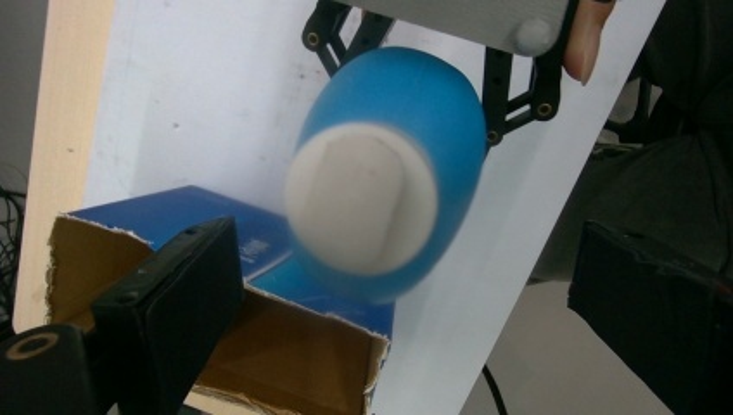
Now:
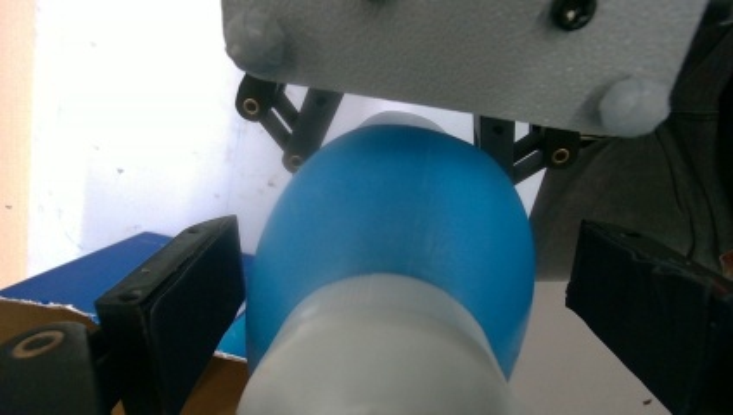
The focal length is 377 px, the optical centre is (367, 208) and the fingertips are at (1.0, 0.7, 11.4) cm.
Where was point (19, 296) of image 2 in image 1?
[89, 218]
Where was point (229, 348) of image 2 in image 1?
[270, 288]
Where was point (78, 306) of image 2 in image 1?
[138, 233]
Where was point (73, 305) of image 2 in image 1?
[134, 231]
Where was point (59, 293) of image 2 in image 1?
[121, 220]
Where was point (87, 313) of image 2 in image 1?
[146, 240]
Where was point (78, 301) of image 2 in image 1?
[138, 229]
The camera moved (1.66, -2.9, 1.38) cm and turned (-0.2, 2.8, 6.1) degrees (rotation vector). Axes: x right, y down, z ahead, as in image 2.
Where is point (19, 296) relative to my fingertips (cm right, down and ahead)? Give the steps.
Same point in image 1: (89, 218)
Lens distortion: small
Without the rotation = (89, 218) rotated by (0.2, -2.8, -6.1) degrees = (62, 249)
Disparity in y = 249 - 296 = -47 px
Pixels from centre = 249 - 208 = 41 px
Depth = (focal length * move down - pixels from centre * move ahead) / disparity = (377 * (-2.9) - 41 * 1.38) / (-47) = (-1093.3 - 56.58) / (-47) = -1149.88 / (-47) = 24.5 cm
Right of the camera ~ -22.8 cm
Down from the camera ~ 5.8 cm
From the fingertips = (right, down, depth) - fingertips = (-22.8, 5.8, 24.5) - (1.0, 0.7, 11.4) = (-23.8, 5.1, 13.1) cm
Is that point where the fingertips would close? no
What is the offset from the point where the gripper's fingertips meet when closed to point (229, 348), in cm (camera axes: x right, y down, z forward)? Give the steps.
Same point in image 1: (270, 288)
Lens distortion: small
Without the rotation = (270, 288) rotated by (0.2, -2.8, -6.1) degrees = (259, 299)
Disparity in y = 299 - 348 = -49 px
Pixels from centre = 299 - 208 = 91 px
Depth = (focal length * move down - pixels from centre * move ahead) / disparity = (377 * (-2.9) - 91 * 1.38) / (-49) = (-1093.3 - 125.58) / (-49) = -1218.88 / (-49) = 24.9 cm
Right of the camera ~ -9.2 cm
Down from the camera ~ 9.4 cm
From the fingertips = (right, down, depth) - fingertips = (-9.2, 9.4, 24.9) - (1.0, 0.7, 11.4) = (-10.2, 8.7, 13.5) cm
Is that point where the fingertips would close? no
